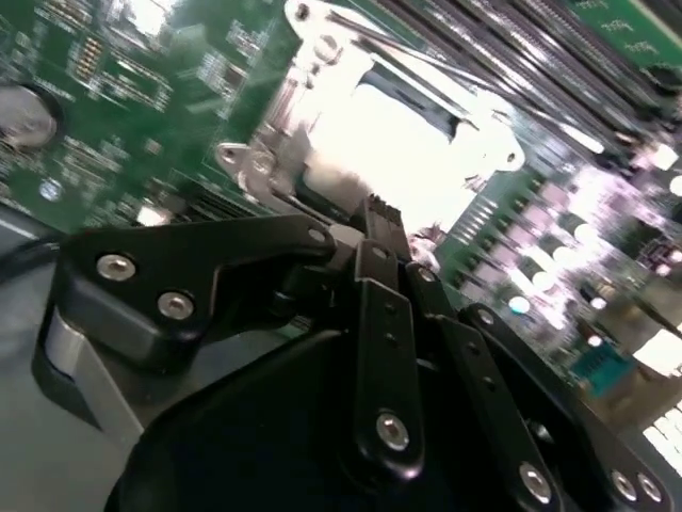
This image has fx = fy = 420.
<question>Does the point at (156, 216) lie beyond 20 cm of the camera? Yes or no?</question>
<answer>no</answer>
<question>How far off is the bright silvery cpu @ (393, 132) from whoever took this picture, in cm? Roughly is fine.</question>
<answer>15 cm</answer>
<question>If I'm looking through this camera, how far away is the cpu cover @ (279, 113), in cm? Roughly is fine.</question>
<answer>15 cm</answer>
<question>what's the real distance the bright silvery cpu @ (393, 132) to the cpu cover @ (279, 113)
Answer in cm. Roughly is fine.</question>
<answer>4 cm</answer>
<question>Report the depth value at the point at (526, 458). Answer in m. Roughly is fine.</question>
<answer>0.07 m</answer>
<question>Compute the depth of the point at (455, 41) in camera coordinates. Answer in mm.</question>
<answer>144 mm</answer>
